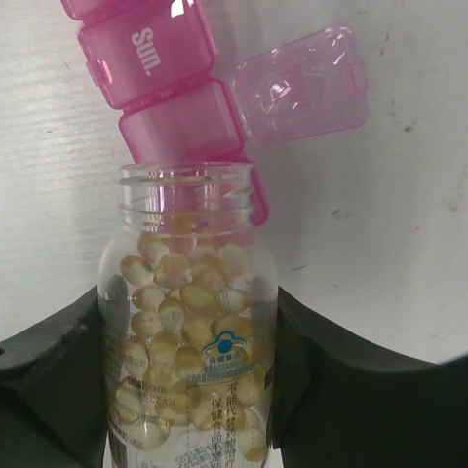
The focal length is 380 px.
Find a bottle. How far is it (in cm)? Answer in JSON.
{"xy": [188, 288], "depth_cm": 8.9}
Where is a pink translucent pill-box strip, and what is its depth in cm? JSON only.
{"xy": [149, 49], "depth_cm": 11.7}
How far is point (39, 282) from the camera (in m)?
0.178
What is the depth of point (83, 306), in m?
0.107
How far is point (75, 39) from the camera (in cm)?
13.7
